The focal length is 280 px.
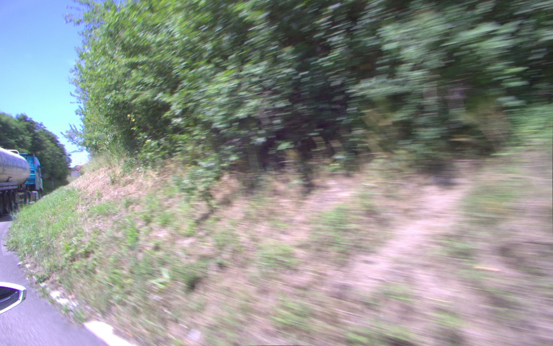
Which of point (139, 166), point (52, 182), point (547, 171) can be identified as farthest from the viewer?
point (52, 182)

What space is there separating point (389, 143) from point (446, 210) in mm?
973

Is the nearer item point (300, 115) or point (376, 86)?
point (376, 86)

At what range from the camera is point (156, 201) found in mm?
4788

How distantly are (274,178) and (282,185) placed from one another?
140 millimetres

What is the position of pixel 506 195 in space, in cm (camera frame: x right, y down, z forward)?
(170, 12, 210)

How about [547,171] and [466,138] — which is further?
[466,138]

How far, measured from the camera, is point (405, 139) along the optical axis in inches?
125

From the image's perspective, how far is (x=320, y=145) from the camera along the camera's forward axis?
378 cm

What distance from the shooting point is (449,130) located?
118 inches

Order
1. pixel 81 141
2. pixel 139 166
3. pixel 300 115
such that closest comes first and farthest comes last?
pixel 300 115 < pixel 139 166 < pixel 81 141

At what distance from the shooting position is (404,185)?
263 cm

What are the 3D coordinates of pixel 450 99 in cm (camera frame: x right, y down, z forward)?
(172, -75, 281)

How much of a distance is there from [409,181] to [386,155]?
0.49m

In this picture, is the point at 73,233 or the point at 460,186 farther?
the point at 73,233

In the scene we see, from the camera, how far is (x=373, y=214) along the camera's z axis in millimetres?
2492

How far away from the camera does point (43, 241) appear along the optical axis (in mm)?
5239

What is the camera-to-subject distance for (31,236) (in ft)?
21.1

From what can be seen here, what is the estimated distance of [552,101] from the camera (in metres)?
2.86

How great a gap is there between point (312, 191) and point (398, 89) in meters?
1.43

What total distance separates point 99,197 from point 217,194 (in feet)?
15.6

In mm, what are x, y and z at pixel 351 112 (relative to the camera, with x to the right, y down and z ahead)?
(1029, -876, 3908)

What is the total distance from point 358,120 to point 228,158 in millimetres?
1698
